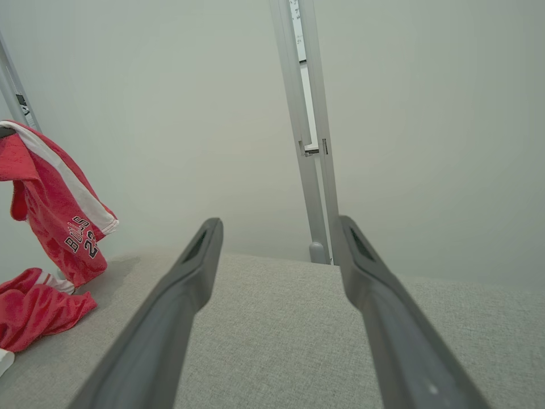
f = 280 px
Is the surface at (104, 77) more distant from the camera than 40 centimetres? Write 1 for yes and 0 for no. 1
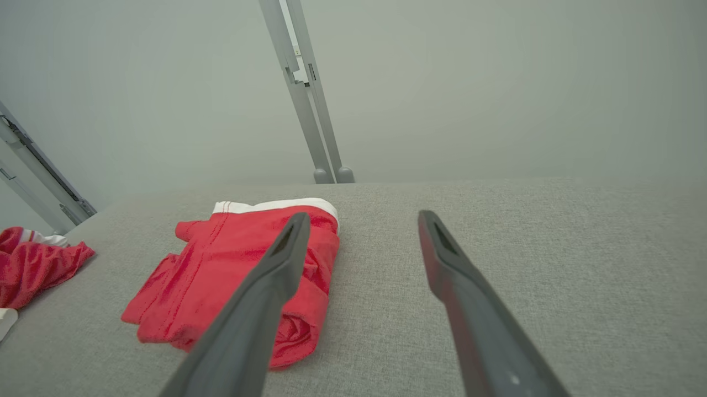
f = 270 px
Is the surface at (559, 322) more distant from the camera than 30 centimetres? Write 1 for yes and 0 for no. 0
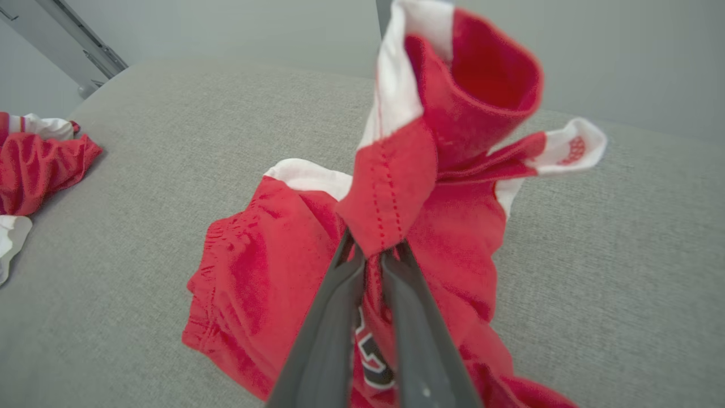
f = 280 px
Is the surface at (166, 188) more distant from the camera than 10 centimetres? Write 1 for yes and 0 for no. 1
